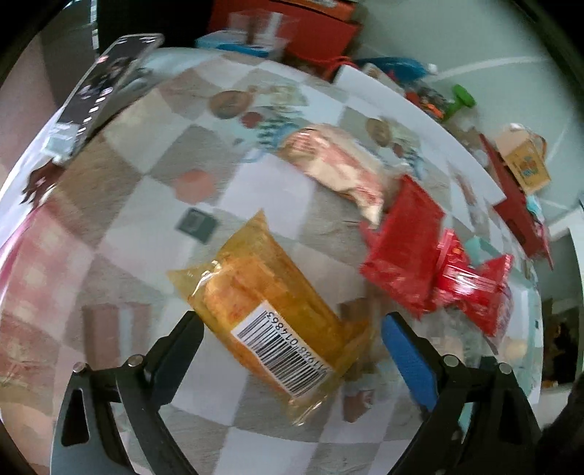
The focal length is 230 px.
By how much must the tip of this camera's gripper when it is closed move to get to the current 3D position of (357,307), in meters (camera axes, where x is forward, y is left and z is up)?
(0.025, -0.049, -0.006)

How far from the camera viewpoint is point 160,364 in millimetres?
64

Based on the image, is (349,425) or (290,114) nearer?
(349,425)

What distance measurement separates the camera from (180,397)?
0.103m

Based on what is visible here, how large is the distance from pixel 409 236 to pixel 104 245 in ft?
0.692

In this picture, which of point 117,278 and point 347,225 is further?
point 347,225

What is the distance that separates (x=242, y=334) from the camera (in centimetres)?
10.4

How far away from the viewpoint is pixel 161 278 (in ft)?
0.402

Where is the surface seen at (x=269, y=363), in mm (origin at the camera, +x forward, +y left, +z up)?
(105, 11, -57)

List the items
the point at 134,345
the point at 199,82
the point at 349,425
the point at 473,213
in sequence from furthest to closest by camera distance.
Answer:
the point at 473,213
the point at 199,82
the point at 349,425
the point at 134,345

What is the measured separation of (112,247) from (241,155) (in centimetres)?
12.1

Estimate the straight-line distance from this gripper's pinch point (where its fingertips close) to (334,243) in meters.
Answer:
0.064

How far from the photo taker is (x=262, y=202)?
160 mm

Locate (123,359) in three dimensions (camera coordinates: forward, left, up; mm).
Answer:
(98, 103, -67)

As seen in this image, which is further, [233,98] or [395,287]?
[233,98]

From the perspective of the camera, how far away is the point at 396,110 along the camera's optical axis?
0.272 metres

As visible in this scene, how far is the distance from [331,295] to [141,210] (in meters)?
0.145

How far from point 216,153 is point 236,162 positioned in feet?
0.062

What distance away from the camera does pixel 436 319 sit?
176 mm

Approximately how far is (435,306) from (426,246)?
0.047 m

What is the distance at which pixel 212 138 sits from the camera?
0.539 ft

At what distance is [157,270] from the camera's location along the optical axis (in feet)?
0.403

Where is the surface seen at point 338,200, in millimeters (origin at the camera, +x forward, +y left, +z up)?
(182, -40, 43)

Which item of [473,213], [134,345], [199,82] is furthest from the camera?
[473,213]

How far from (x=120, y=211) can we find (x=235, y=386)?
137 mm

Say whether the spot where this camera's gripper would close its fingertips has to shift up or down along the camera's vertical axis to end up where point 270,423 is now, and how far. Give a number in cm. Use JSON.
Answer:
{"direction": "down", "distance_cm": 7.4}

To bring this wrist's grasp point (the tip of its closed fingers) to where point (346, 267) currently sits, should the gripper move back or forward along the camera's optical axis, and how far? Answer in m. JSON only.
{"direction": "forward", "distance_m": 0.033}
